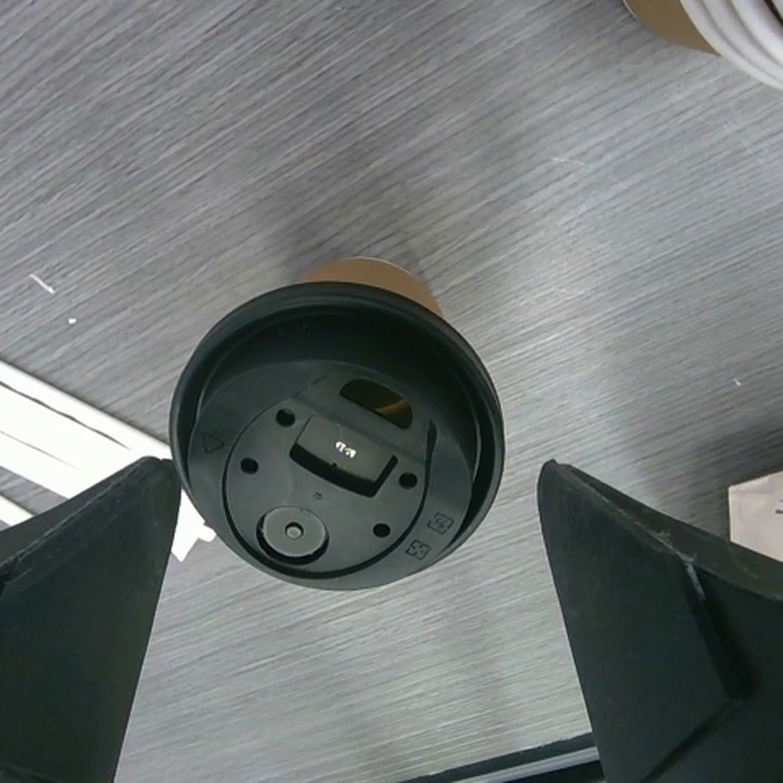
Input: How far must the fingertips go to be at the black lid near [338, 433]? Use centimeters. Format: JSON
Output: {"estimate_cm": 1.1}
